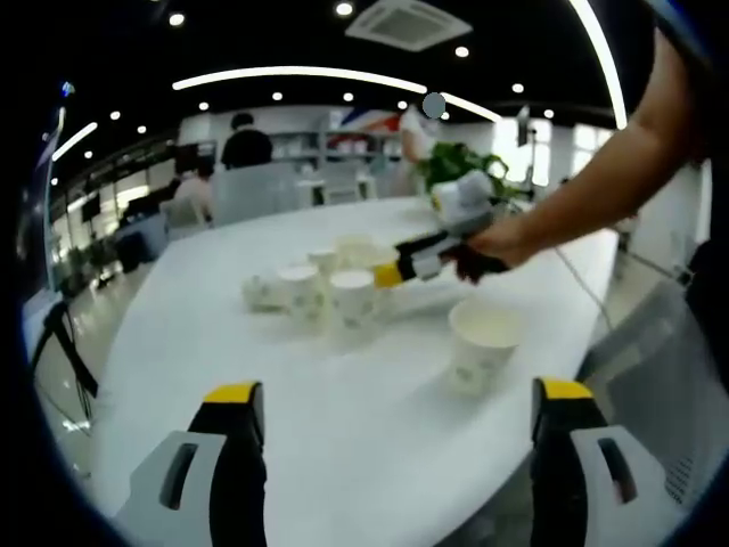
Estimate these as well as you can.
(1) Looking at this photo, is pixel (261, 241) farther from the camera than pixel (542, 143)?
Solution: no
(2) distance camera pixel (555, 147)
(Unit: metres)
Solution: 3.892
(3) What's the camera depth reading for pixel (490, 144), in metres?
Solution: 5.031
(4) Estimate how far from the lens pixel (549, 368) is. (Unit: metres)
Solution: 0.242
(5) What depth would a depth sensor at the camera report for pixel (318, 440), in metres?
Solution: 0.175
